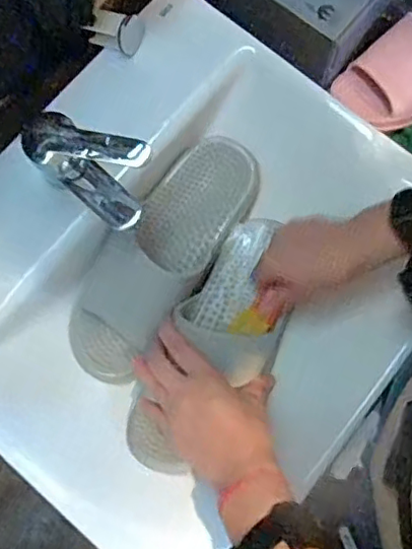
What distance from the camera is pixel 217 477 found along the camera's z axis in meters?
0.484

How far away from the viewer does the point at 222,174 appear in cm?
62.4

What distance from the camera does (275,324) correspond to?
56.6 cm

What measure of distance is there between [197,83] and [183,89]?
0.016 meters

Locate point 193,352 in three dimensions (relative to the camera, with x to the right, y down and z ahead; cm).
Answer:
(-0.9, 6.4, 52.7)

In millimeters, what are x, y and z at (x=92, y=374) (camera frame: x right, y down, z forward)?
(-106, 93, 599)

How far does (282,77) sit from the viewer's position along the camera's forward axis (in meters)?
0.594

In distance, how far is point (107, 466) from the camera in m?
0.563

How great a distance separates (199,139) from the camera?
623 millimetres

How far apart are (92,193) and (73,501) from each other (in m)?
0.266

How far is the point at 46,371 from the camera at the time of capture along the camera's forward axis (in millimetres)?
584

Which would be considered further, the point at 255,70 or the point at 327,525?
the point at 255,70

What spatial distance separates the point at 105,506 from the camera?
551mm

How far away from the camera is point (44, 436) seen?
1.833 ft

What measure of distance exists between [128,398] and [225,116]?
29.8cm

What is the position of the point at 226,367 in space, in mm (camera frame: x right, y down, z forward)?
(20, 81, 551)

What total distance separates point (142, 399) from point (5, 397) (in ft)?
0.393

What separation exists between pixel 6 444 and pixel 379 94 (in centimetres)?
53.0

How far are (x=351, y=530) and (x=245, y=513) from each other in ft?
0.279
